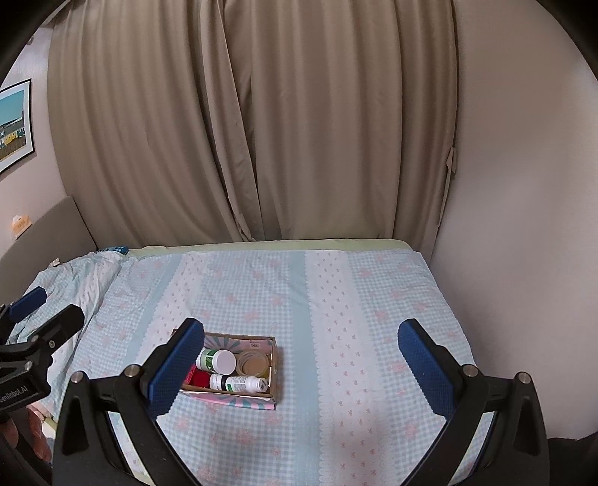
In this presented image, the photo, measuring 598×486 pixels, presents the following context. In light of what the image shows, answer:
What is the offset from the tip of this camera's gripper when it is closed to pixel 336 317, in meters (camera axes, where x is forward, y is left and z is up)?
(0.579, -0.116, -0.162)

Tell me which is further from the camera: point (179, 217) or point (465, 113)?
point (179, 217)

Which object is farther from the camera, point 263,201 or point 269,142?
point 263,201

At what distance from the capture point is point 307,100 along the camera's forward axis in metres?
0.694

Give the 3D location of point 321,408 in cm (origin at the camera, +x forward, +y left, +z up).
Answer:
(48.5, -5.6, -38.6)

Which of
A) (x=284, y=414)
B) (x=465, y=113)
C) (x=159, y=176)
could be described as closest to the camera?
(x=284, y=414)

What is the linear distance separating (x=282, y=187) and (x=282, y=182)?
0.021 metres

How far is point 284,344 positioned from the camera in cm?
64.1

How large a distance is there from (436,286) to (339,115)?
75.1 centimetres

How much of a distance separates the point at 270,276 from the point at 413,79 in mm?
970

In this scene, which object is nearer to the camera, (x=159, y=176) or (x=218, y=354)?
(x=218, y=354)

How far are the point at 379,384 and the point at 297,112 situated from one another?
3.040 ft

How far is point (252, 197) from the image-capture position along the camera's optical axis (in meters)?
1.016

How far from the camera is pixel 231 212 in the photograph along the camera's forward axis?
1.009m

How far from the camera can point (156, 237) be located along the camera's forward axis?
1076mm

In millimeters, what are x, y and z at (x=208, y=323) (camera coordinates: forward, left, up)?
(694, 299, -225)

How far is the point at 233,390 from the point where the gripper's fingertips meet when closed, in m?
0.490

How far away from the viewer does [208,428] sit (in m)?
0.425

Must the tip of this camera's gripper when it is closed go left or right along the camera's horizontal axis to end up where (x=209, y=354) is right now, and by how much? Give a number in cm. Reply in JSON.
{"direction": "left", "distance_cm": 23.4}

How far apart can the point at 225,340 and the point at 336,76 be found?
3.066 ft

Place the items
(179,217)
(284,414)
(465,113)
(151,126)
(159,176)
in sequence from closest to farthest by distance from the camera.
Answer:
(284,414) < (465,113) < (151,126) < (159,176) < (179,217)

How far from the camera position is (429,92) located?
628mm

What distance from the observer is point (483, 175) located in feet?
2.008

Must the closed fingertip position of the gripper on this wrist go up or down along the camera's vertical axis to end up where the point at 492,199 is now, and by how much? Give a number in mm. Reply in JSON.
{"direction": "up", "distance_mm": 236}

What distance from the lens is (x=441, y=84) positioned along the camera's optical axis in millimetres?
581

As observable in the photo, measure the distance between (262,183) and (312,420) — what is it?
904 mm

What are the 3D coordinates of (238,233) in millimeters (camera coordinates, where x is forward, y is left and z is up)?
(1077, 292, 107)
